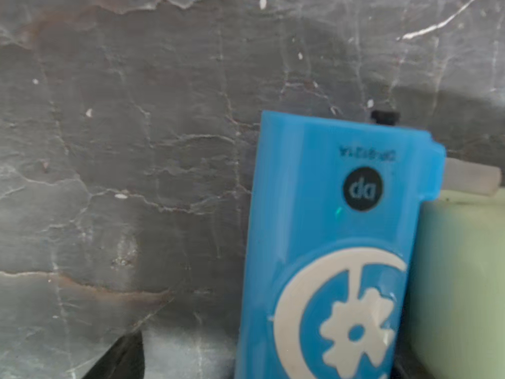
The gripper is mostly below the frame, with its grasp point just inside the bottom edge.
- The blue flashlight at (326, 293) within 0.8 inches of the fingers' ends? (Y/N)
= N.
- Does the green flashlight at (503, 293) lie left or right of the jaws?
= right
